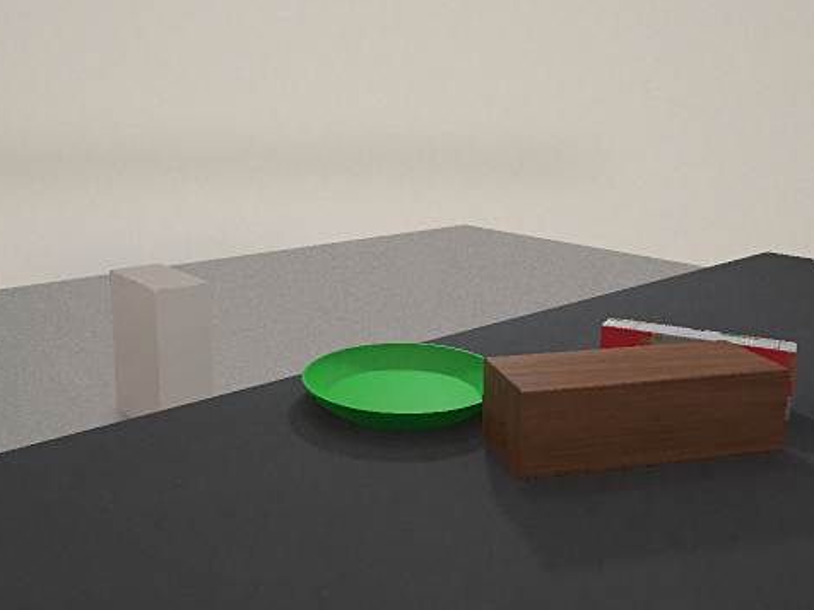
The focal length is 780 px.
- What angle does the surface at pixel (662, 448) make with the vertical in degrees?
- Around 0 deg
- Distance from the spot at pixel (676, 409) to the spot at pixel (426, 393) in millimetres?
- Around 194 millimetres
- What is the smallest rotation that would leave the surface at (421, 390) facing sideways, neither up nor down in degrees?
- Around 90 deg
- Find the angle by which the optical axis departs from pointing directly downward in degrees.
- Around 75 deg
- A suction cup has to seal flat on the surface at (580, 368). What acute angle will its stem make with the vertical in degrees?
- Around 0 deg
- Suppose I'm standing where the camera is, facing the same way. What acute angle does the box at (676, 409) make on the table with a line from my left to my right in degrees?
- Around 15 deg
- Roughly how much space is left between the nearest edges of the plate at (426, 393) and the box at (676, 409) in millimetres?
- Around 7 millimetres
